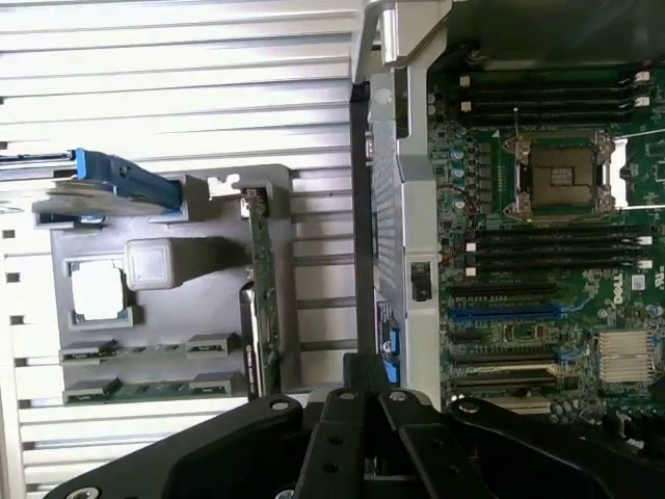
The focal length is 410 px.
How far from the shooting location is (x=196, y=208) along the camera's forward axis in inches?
13.65

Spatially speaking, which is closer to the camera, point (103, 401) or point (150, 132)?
point (103, 401)

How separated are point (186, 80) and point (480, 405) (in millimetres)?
381

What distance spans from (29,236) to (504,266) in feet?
1.421

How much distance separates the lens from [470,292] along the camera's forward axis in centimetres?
35.7

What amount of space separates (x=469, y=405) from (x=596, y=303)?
0.325m

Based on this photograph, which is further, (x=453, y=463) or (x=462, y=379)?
(x=462, y=379)

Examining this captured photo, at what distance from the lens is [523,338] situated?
363 millimetres

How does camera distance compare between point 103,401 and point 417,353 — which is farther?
point 103,401

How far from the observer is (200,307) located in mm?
368

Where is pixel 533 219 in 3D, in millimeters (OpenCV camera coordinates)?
(176, -30, 355)

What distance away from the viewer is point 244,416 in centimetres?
9.8

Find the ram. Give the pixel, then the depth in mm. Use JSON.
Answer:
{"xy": [156, 390], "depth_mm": 363}

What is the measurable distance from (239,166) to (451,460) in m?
0.329

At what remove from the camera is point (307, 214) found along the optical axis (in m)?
0.381

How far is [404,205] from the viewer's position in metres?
0.205

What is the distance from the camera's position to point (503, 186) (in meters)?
0.355

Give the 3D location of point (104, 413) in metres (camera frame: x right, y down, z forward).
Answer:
(-0.215, 0.150, 0.382)
